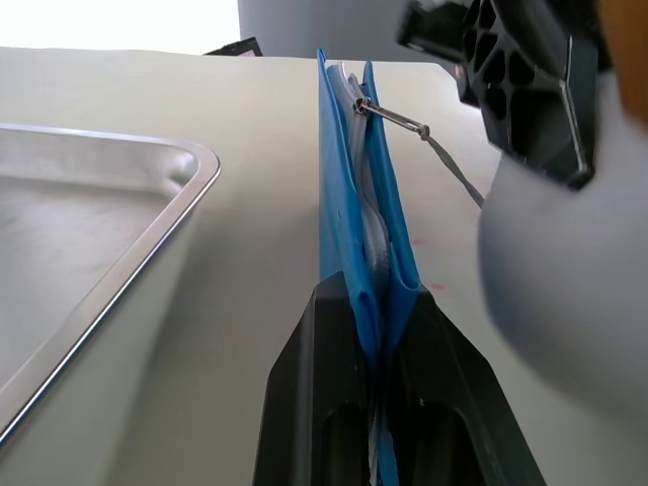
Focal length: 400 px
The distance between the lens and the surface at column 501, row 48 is ten centimetres.
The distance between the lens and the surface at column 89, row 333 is thirteen centimetres.
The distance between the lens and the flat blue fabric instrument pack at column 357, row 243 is seven centimetres.
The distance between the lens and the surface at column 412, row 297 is seven centimetres.
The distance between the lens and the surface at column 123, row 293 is fifteen centimetres.
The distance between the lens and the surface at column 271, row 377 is six centimetres.
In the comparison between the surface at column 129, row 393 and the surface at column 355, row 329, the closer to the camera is the surface at column 355, row 329.
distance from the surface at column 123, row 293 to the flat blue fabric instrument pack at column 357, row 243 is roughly eleven centimetres
